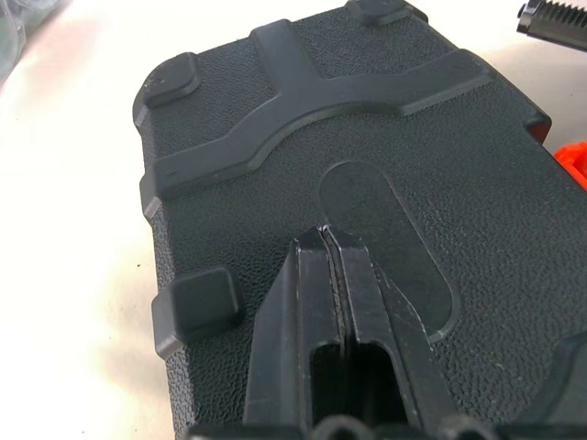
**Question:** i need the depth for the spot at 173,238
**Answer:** Depth: 0.108 metres.

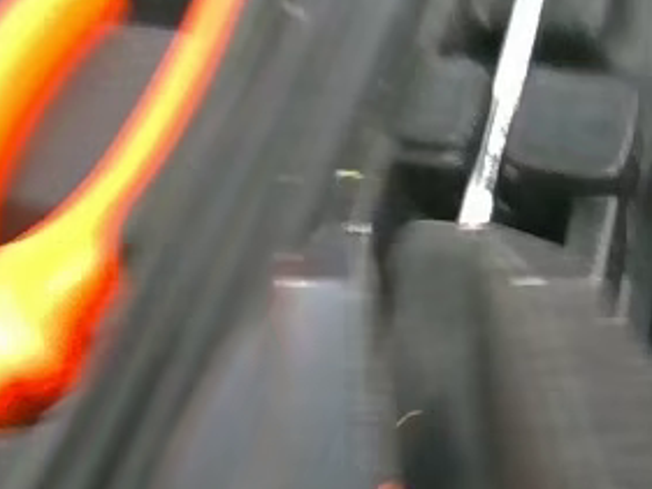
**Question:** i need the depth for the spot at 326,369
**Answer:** Depth: 0.071 metres.

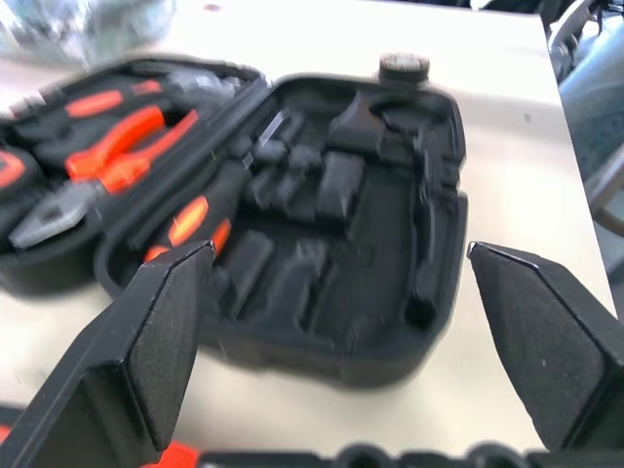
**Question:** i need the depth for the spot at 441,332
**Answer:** Depth: 0.129 metres.

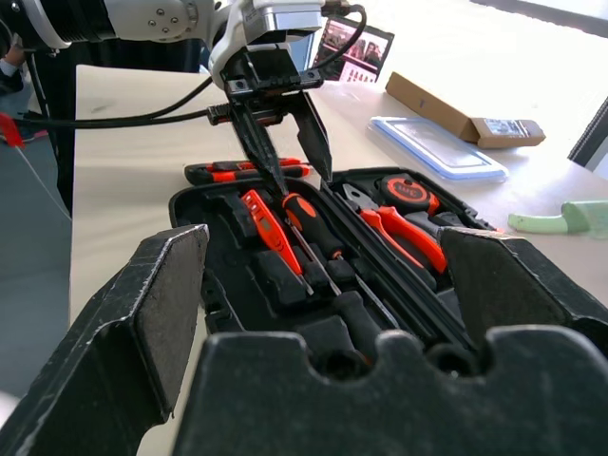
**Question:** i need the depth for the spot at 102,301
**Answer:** Depth: 0.060 metres.

